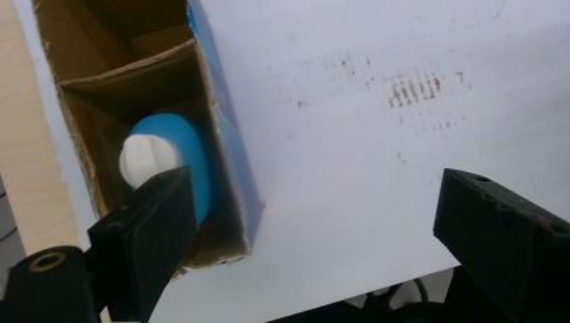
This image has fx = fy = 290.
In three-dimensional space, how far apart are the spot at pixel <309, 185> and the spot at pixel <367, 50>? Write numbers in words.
nineteen centimetres
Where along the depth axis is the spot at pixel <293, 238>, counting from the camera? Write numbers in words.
thirty-seven centimetres
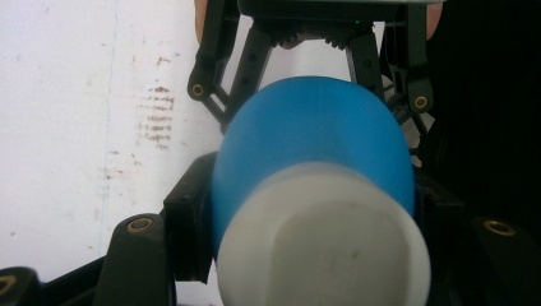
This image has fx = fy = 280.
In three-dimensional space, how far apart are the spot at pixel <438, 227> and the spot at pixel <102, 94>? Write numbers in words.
thirty-six centimetres
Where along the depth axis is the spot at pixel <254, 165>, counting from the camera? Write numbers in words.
seven centimetres
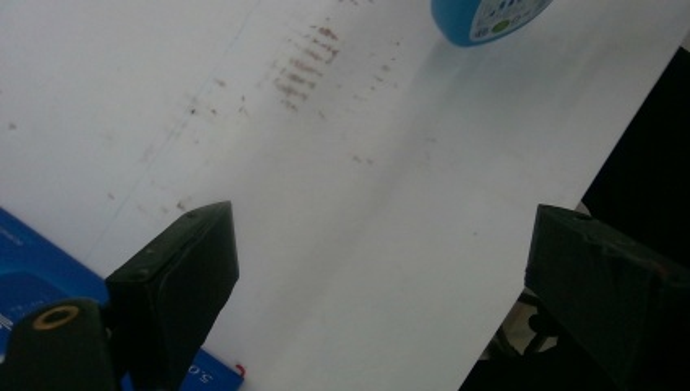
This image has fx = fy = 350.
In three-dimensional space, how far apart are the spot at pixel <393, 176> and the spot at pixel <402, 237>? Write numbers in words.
five centimetres
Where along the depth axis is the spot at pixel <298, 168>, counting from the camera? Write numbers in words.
twenty-eight centimetres
